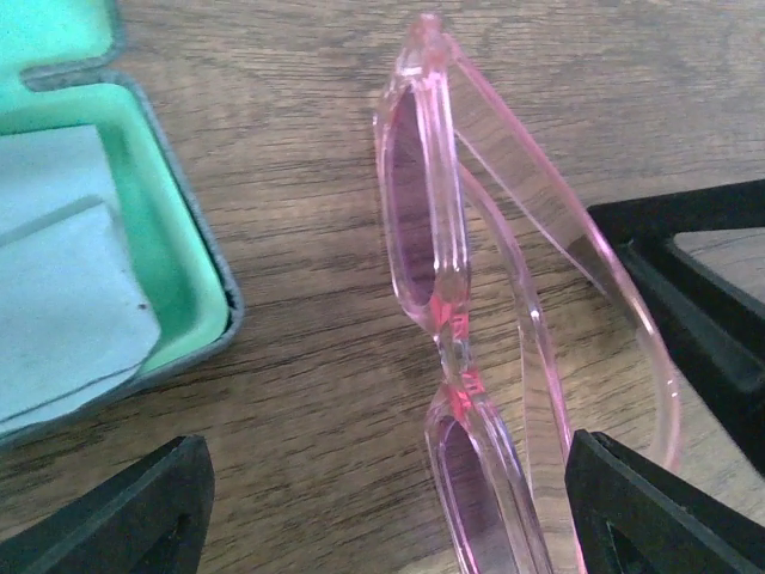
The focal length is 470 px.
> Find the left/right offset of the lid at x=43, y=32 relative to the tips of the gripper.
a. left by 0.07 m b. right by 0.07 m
a
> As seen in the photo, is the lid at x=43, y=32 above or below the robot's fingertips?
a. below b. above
b
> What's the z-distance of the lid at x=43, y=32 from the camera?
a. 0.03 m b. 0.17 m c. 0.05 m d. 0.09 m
d
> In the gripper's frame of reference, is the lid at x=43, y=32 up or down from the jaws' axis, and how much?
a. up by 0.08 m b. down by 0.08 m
a
